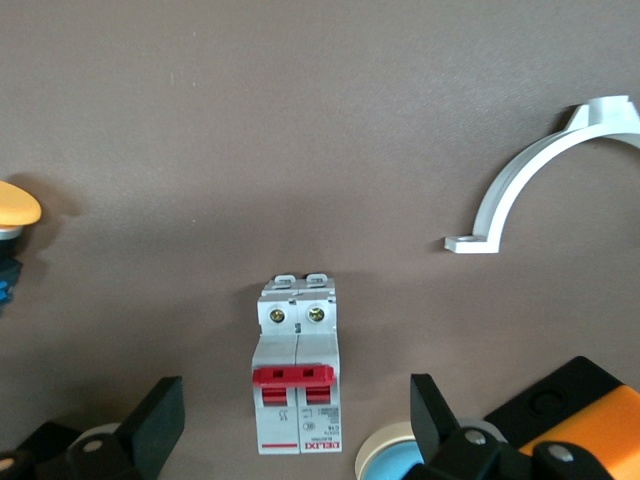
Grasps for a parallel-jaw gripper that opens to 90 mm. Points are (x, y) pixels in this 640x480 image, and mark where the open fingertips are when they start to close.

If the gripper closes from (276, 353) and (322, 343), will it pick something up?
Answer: No

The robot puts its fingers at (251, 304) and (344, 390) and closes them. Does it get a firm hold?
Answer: No

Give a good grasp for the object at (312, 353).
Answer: [[238, 361], [362, 358]]

